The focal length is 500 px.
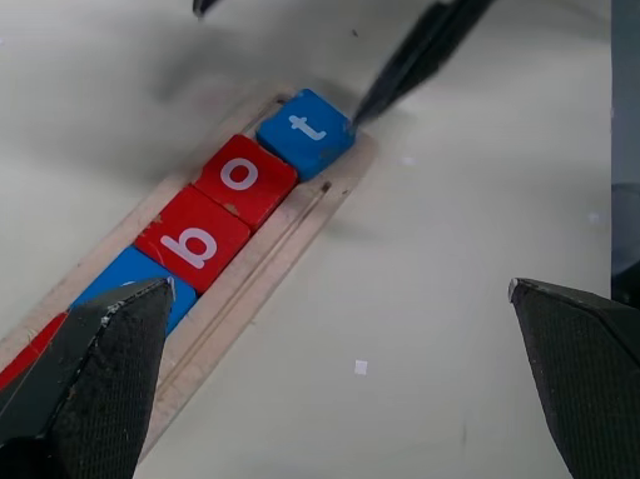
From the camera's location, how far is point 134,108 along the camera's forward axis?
0.207m

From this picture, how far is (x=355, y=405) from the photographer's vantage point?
16.9 centimetres

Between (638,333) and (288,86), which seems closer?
(638,333)

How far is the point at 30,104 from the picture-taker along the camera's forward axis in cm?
19.8

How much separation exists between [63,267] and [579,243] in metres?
0.207

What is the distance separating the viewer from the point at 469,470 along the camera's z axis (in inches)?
6.47

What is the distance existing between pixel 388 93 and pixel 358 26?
0.277 ft

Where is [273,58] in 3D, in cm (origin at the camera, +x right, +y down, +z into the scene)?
(-2.2, -8.4, 23.1)

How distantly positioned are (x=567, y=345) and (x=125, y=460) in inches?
2.91

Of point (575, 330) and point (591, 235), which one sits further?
point (591, 235)

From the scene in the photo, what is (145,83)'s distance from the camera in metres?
0.213

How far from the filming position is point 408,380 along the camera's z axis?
0.176 meters

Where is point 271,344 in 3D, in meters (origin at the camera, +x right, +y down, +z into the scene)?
(-0.017, 0.037, 0.173)

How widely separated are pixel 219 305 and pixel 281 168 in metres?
0.060

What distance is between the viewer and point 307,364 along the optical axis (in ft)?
0.566

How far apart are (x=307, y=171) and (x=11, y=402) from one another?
0.151 m

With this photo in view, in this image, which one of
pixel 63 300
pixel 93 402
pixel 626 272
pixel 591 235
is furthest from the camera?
pixel 626 272

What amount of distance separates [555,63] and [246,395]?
0.743 ft

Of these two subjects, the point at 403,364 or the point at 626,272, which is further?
the point at 626,272

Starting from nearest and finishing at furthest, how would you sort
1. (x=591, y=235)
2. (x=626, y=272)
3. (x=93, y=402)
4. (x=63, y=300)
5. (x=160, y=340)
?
(x=93, y=402), (x=160, y=340), (x=63, y=300), (x=591, y=235), (x=626, y=272)

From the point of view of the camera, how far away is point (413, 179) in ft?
0.708

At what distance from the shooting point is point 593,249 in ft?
0.706

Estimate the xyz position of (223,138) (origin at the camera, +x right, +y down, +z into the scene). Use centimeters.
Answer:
(-4.0, -4.2, 20.6)
